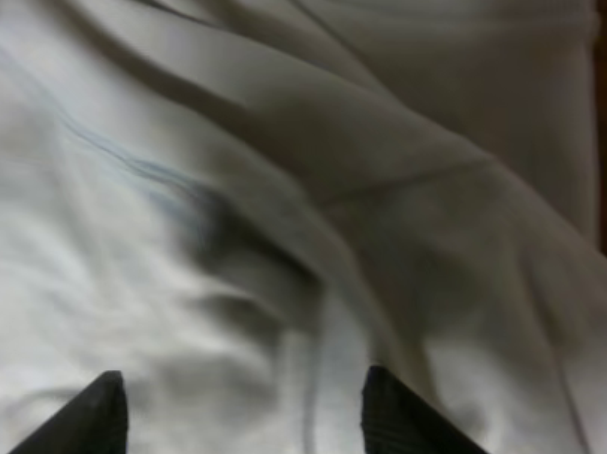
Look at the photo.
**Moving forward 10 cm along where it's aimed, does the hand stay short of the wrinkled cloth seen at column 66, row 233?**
No

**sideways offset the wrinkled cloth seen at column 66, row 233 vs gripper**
4.6 cm left

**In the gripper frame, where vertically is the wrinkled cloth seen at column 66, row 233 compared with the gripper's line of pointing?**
1.8 cm up

